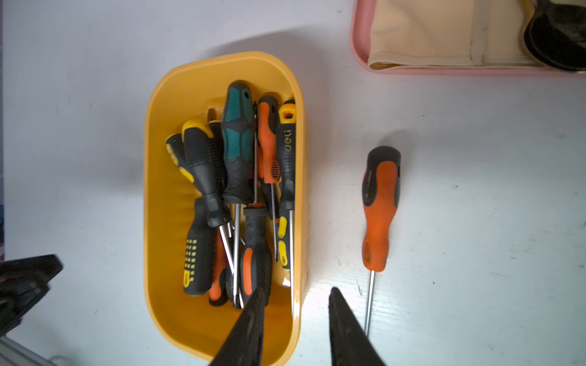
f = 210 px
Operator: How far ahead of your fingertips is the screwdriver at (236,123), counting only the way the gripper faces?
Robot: 12.6 centimeters
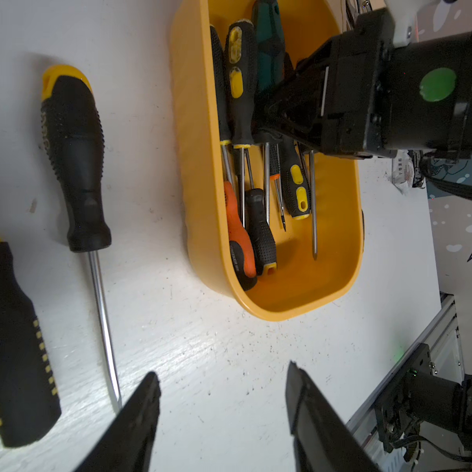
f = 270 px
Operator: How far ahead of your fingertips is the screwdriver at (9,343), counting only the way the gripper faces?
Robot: 2.3 centimeters
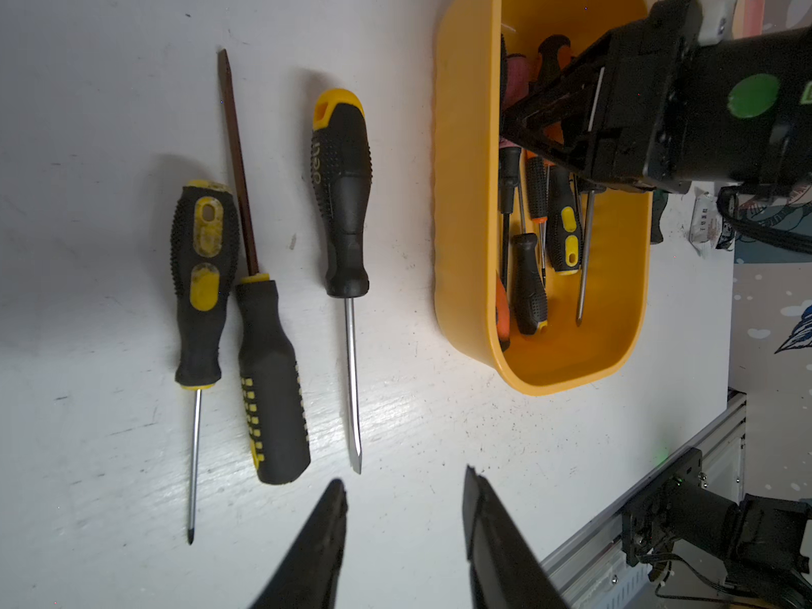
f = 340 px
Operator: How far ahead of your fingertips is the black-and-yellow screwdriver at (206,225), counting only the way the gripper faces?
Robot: 7.3 centimeters
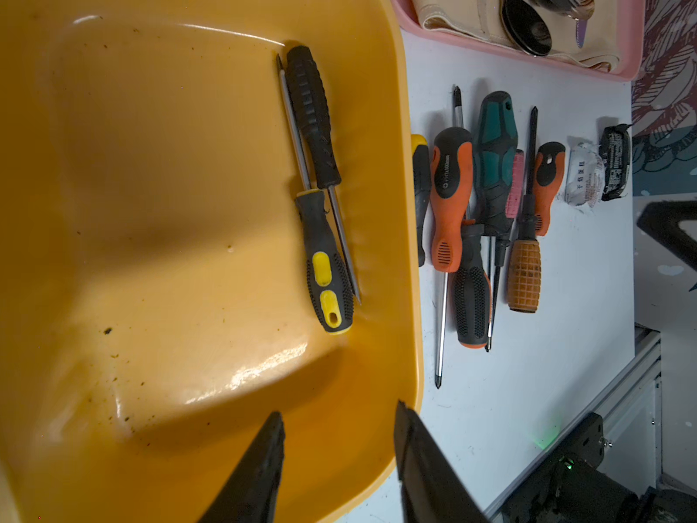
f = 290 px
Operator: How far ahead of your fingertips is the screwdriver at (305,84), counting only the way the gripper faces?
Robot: 12.0 centimeters
